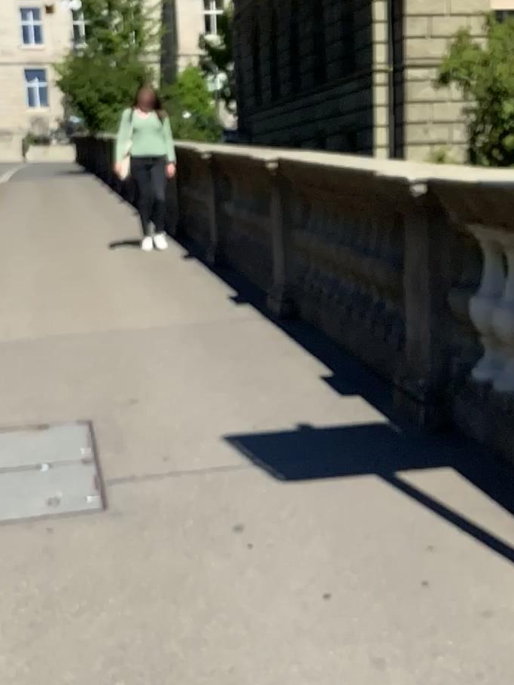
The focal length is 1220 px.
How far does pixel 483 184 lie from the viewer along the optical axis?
434 centimetres

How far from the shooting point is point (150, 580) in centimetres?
357

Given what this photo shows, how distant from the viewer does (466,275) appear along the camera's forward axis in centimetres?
486

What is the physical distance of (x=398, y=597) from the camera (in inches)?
131

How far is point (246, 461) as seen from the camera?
15.4 ft

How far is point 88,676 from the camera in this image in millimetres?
2968

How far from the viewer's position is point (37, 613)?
337 centimetres
